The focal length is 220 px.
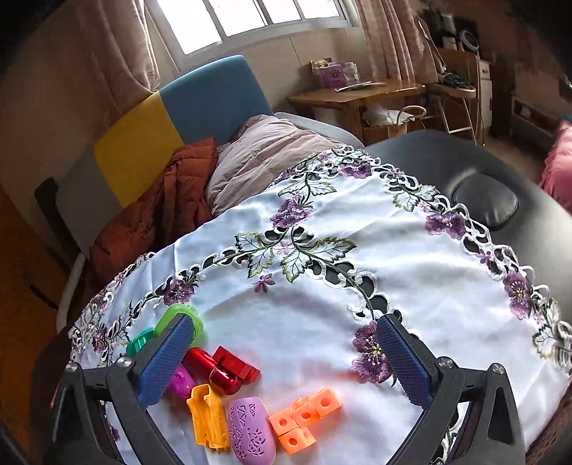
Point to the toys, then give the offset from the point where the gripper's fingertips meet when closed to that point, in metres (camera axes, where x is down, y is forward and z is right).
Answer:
(250,426), offset (0.111, 0.010, -0.030)

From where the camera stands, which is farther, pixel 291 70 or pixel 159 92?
pixel 291 70

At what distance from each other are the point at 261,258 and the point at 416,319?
20.6cm

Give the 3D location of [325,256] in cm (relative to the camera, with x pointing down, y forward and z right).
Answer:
(0.7, 26.8, 5.0)

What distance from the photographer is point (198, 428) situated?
14.9cm

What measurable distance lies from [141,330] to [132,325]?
0.03 metres

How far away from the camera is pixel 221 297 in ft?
0.90

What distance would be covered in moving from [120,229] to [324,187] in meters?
0.72

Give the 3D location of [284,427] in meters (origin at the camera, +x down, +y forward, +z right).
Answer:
(0.145, 0.136, 0.000)

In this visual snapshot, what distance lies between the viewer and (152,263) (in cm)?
38.2

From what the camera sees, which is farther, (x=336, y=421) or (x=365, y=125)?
(x=365, y=125)

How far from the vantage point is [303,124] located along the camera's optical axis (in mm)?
633

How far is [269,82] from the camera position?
914 millimetres

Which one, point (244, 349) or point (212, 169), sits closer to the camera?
point (244, 349)

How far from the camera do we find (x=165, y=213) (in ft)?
1.83

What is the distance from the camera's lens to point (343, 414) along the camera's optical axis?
0.14m

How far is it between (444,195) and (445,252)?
0.380 ft

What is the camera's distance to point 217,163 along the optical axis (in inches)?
25.41
